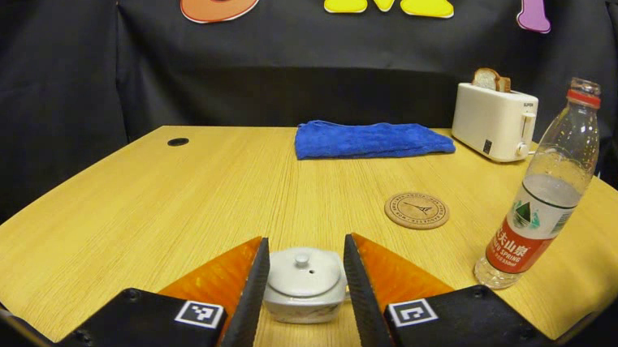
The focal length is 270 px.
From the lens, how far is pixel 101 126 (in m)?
0.562

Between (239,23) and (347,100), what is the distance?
353 mm

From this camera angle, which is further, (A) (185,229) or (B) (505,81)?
(B) (505,81)

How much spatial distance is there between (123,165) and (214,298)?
1.440 ft

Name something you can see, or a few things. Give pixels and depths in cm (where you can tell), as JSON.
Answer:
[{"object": "round coaster", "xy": [417, 211], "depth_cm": 29.8}, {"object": "table", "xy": [182, 203], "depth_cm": 31.1}, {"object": "bottle", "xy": [543, 186]}, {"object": "teapot", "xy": [305, 297], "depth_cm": 13.3}, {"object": "folded blue towel", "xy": [370, 140], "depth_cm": 48.7}, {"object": "white toaster", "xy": [494, 122], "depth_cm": 39.2}]

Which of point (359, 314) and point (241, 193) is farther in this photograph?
point (241, 193)

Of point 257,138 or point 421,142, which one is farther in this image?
point 257,138

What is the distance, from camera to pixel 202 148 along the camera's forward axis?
0.491m

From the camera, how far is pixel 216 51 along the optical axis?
0.546 m

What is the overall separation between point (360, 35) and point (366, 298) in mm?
587

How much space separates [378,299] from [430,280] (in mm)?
28

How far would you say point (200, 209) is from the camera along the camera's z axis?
303mm

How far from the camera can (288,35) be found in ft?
1.689

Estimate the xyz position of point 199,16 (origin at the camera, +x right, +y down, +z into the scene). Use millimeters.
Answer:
(-299, -458, 512)

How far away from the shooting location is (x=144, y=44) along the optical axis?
55.1 centimetres

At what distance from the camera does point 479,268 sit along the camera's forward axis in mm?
183

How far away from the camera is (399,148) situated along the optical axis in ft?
1.552

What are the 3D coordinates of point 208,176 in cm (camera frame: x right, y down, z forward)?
(-15.9, 0.9, 38.6)
